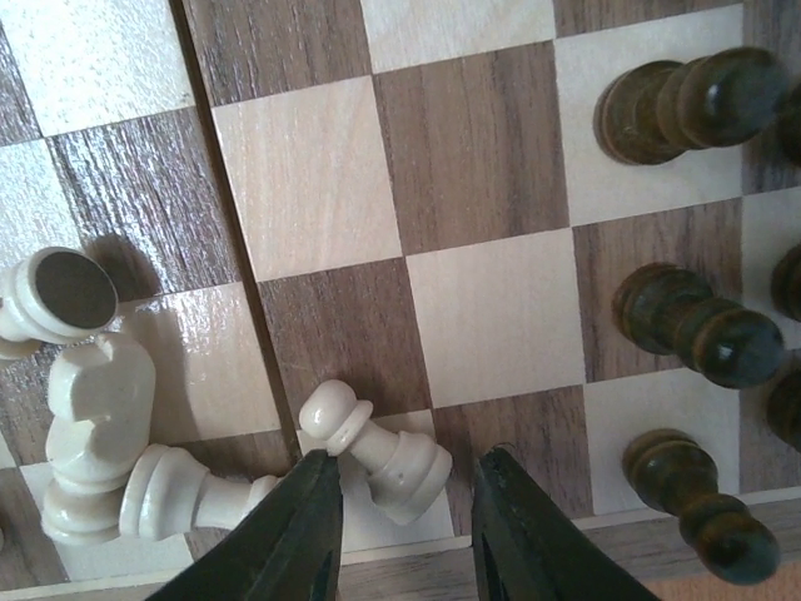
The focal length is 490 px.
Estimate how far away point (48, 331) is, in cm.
7.8
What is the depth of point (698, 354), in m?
0.068
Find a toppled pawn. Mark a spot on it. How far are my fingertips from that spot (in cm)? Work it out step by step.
Where the fingertips would meet: pixel (406, 473), depth: about 9.5 cm
Toppled pawn: pixel (407, 466), depth: about 8.7 cm
Ahead = object depth - fingertip depth = 8.7 - 9.5 = -0.8 cm
Right of the fingertips: about 0.0 cm
Down from the fingertips: about -0.4 cm
Total distance = sqrt(ahead^2 + right^2 + down^2) = sqrt((-0.8)^2 + 0.0^2 + (-0.4)^2) = 0.9 cm
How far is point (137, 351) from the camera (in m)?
0.086
